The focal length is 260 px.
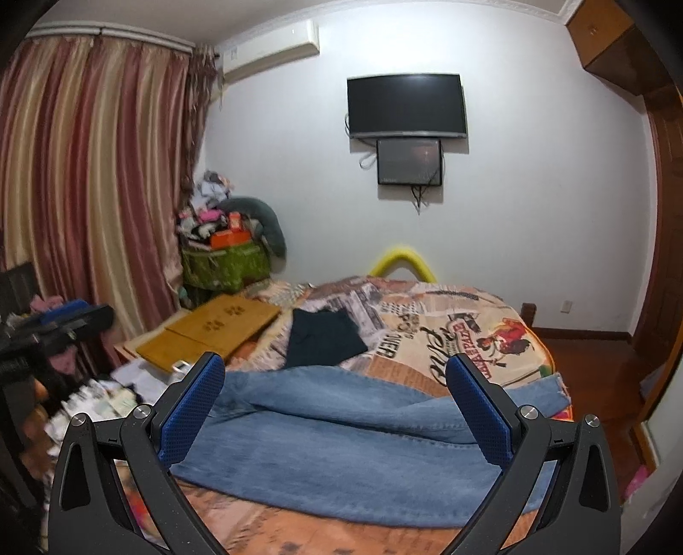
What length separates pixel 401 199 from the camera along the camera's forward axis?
1582mm

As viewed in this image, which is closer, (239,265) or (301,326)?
(301,326)

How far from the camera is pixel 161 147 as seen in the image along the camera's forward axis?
1509mm

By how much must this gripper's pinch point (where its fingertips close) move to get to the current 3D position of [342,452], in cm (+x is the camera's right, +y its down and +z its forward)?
(1.2, 19.0, 17.1)

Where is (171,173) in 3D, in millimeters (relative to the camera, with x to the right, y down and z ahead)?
(-1281, -864, 1675)

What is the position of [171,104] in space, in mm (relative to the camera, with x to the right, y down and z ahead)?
(-1304, -1441, 1466)

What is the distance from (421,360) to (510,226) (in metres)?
1.334

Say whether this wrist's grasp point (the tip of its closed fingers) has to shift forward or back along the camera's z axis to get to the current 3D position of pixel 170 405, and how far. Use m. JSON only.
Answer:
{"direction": "back", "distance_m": 0.057}

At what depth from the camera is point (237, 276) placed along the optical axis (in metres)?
1.684

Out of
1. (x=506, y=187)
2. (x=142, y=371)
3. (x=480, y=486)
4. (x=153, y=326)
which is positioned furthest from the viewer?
(x=153, y=326)

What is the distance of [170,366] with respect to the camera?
65.0 cm

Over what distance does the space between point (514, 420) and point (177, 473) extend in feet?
1.183

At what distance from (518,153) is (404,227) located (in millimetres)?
928

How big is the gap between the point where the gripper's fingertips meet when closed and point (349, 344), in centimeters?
49.3

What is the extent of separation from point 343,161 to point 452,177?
0.715 metres

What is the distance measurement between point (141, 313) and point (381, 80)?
7.162ft

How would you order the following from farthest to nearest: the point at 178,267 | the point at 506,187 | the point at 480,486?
1. the point at 178,267
2. the point at 506,187
3. the point at 480,486

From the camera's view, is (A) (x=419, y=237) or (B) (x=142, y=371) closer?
(B) (x=142, y=371)

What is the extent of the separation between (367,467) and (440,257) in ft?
5.040

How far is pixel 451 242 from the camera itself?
1554 mm

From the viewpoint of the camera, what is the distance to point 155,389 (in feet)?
2.116

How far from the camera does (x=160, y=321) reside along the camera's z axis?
1538mm

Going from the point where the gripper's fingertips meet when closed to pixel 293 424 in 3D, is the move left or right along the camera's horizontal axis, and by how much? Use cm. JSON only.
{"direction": "left", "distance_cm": 6.2}

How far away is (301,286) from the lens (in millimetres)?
1299

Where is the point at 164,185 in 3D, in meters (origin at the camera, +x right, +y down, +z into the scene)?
(-1.282, -0.741, 1.617)

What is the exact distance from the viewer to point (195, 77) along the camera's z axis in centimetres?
150.2

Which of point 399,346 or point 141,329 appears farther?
point 141,329
